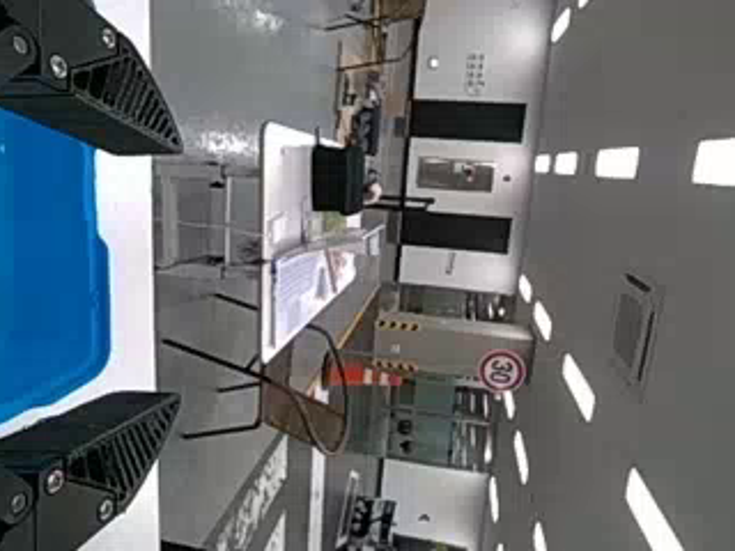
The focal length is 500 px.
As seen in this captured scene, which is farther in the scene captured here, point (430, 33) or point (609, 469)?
point (430, 33)

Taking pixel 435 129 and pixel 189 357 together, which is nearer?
pixel 189 357

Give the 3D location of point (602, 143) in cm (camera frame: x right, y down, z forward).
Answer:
(262.2, -147.8, 558.9)

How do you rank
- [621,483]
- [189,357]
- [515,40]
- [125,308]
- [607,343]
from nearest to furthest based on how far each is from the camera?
[125,308], [189,357], [621,483], [607,343], [515,40]

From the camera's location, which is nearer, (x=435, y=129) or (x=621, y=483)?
(x=621, y=483)

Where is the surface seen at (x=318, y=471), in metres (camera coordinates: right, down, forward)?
(-0.546, 2.151, 5.420)

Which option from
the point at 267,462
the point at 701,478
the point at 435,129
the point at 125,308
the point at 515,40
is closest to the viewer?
the point at 125,308

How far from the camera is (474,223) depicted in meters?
9.422

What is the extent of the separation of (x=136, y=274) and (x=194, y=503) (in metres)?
2.342

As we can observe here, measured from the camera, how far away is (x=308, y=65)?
3.715 metres

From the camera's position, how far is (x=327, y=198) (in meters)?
1.505

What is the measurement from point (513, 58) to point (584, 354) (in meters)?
5.020

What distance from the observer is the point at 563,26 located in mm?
7749

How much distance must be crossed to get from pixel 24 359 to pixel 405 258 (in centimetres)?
958.9

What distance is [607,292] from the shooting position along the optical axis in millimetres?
4936

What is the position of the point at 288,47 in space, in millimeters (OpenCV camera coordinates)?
(-527, -1515, 3257)

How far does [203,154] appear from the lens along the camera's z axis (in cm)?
231.6

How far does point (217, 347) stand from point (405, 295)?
7.852 m

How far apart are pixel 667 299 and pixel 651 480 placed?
51.65 inches

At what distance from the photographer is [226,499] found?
2933mm

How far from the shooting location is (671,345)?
352.2 cm

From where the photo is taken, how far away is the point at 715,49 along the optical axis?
3.361 m

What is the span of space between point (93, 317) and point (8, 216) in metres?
0.109
